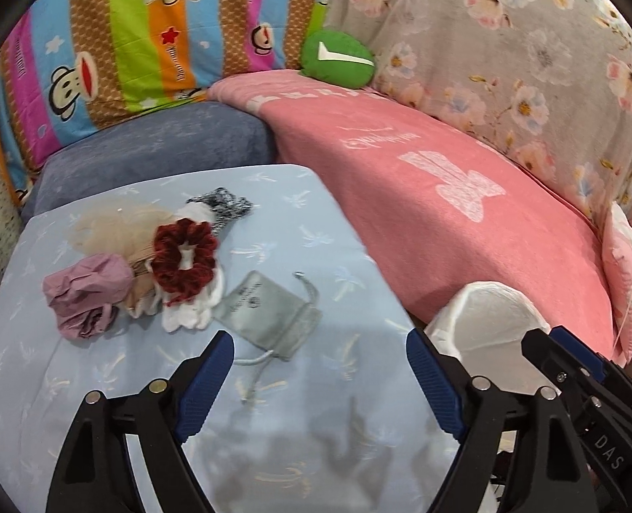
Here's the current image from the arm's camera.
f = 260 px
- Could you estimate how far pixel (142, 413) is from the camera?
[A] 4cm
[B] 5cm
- [B]
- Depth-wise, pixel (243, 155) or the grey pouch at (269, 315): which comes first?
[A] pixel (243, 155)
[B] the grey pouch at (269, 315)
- [B]
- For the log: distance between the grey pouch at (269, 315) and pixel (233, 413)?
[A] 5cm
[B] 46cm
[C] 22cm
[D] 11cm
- [D]
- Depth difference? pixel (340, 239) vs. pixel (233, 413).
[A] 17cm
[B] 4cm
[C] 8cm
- [A]
